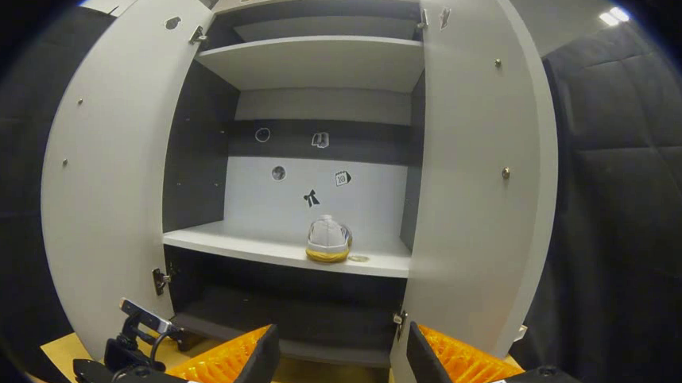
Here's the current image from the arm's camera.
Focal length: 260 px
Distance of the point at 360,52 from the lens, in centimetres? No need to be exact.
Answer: I'd estimate 44 centimetres.
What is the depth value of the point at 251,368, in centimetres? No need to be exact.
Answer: The depth is 8 centimetres.
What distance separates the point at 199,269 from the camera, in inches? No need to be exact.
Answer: Looks like 20 inches.
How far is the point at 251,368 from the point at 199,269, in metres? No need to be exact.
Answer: It's about 0.53 metres.
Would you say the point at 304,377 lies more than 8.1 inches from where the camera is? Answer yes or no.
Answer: yes
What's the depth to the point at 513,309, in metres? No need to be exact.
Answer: Roughly 0.10 metres.
